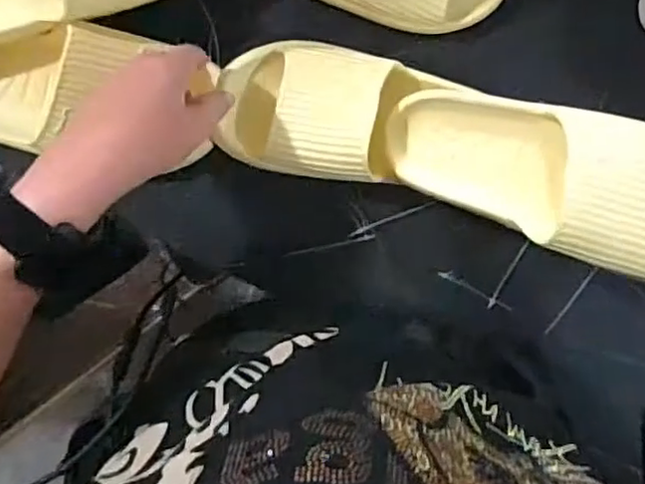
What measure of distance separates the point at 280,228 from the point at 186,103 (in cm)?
14.8

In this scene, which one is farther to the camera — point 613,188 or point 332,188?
point 332,188

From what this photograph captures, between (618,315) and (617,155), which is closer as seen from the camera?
(617,155)

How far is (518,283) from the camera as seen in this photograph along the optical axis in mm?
516

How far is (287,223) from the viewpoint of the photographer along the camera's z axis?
0.523 m

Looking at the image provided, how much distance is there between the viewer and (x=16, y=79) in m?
0.498

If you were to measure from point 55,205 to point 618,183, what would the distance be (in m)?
0.329

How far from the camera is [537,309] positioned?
51.6cm

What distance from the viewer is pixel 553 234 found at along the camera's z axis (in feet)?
1.291

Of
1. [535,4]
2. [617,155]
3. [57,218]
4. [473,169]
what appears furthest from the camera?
[535,4]

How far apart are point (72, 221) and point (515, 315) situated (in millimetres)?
339

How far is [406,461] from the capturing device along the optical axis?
0.797 feet

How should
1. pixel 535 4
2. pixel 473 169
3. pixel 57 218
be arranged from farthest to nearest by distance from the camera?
pixel 535 4 → pixel 473 169 → pixel 57 218

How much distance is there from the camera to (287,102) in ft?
1.535

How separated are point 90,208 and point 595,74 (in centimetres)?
41.8

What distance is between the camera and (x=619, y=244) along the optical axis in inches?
15.41

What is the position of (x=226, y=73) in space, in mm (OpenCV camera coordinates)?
(-73, -130, 483)

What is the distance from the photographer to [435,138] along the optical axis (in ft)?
1.513

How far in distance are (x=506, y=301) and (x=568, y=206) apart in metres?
0.145

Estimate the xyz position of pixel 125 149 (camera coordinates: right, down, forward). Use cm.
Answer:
(-11.3, -5.5, 37.7)

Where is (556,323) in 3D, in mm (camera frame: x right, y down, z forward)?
(193, 66, 515)

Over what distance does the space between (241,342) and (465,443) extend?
26.1 centimetres
